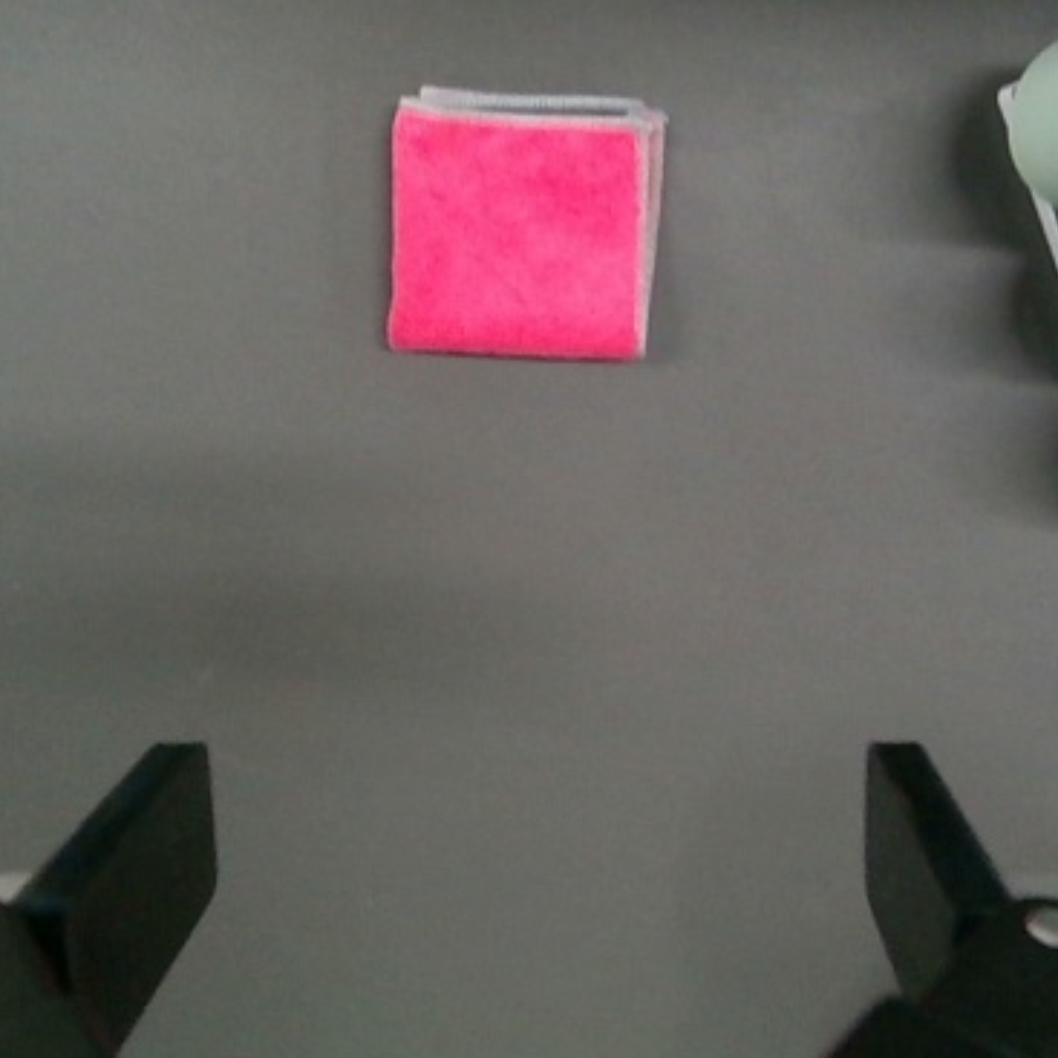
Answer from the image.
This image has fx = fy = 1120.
Width across the pink cloth, please. Reply in plain English.
=> Somewhere near 121 millimetres.
